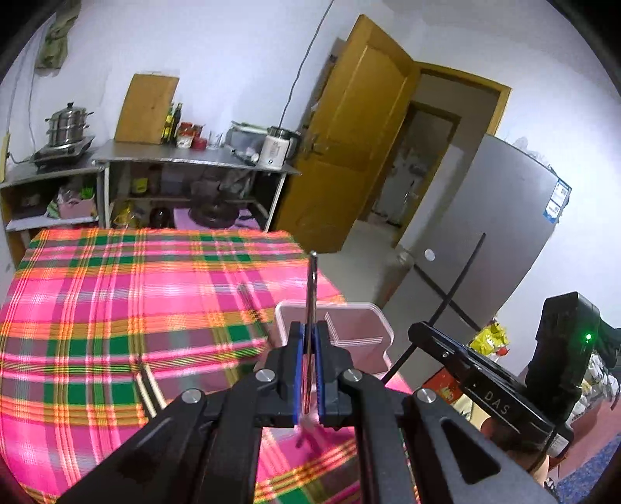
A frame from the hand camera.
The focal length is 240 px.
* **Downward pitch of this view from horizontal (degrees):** 29°
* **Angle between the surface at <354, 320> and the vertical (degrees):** 16°
